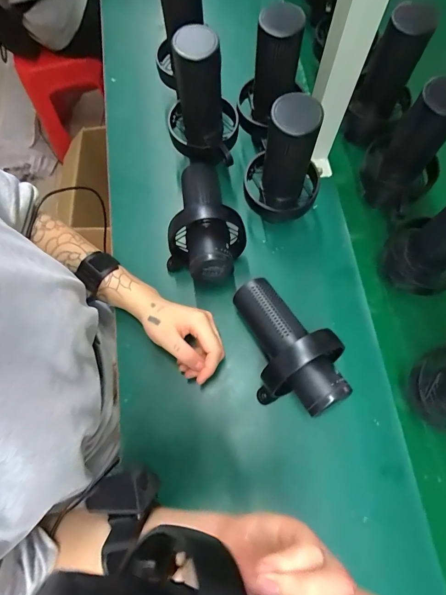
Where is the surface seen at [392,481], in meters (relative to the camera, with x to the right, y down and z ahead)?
(0.206, 0.224, 0.399)

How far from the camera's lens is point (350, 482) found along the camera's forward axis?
427mm

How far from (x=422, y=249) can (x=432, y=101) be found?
0.167 meters

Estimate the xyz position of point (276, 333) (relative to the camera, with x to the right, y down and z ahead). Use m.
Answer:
(0.063, 0.042, 0.387)

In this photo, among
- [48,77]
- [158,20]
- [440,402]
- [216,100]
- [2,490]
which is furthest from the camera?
[48,77]

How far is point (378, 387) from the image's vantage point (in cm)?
43.2

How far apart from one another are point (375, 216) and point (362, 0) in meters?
0.278

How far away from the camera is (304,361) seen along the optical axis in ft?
1.145

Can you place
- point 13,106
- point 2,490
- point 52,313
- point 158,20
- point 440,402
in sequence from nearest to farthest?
point 2,490
point 52,313
point 440,402
point 158,20
point 13,106

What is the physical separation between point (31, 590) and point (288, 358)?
299 millimetres

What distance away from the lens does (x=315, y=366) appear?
1.207ft

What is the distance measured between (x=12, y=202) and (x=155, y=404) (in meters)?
0.321

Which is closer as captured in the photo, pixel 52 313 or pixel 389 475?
pixel 52 313

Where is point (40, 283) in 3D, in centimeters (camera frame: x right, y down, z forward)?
(-14.5, -1.1, 26.8)

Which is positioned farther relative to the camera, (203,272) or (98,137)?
(98,137)

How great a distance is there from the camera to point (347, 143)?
55.0cm

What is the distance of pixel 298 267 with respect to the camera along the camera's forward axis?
488 mm

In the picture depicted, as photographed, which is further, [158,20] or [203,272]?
[158,20]

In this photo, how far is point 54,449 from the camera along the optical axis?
0.254 metres

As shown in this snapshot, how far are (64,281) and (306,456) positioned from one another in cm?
38.4

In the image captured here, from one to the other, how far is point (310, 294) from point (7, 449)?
0.391 meters

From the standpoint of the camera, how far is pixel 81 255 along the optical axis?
423 millimetres

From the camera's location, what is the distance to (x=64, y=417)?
0.267 metres
